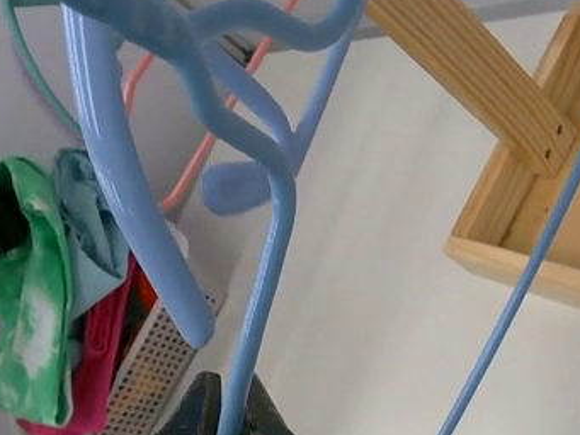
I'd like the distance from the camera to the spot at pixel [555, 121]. 561 mm
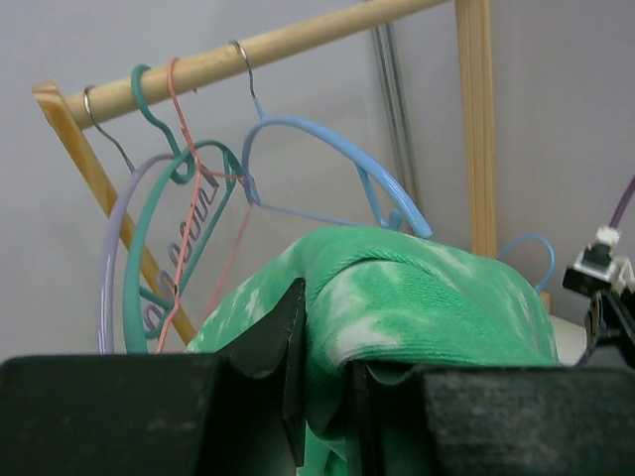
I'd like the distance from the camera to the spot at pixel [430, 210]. 913 mm
